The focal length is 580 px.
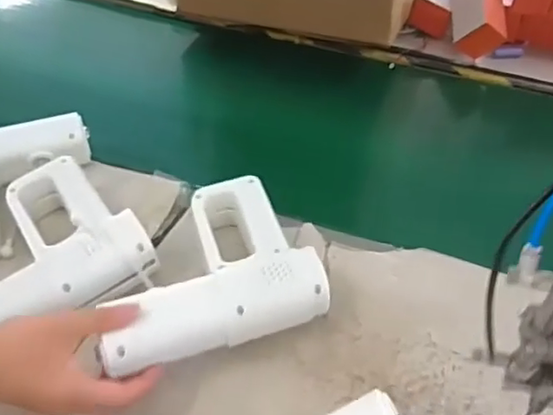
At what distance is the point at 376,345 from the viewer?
561 mm

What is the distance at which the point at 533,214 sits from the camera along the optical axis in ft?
0.95

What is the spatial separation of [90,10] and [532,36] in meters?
1.02

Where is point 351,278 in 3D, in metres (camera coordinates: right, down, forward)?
(0.079, 0.075, 0.611)

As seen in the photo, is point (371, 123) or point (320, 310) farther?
point (371, 123)

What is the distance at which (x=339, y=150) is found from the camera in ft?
3.58

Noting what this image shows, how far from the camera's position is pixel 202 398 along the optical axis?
1.689 feet

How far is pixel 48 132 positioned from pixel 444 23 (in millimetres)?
634

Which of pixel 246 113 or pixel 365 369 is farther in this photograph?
pixel 246 113

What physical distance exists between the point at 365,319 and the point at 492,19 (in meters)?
0.55

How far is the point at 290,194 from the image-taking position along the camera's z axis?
114.2 centimetres

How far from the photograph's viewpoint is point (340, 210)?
1.12 meters

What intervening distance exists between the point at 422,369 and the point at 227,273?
20.6 cm

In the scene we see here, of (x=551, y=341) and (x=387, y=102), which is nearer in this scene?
(x=551, y=341)

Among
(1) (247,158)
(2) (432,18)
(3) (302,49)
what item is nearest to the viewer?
(2) (432,18)

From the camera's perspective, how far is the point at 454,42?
91.4cm

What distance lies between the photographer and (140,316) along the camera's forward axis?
1.627ft

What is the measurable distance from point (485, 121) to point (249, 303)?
24.74 inches

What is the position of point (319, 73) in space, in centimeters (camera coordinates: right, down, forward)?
(7.8, -24.5, 105.3)

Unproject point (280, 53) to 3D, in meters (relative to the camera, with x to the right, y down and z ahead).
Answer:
(0.009, -0.281, 1.054)

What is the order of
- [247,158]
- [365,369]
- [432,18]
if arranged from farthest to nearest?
[247,158], [432,18], [365,369]

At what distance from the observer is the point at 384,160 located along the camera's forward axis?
1061 mm

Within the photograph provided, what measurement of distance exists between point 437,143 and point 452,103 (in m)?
0.07
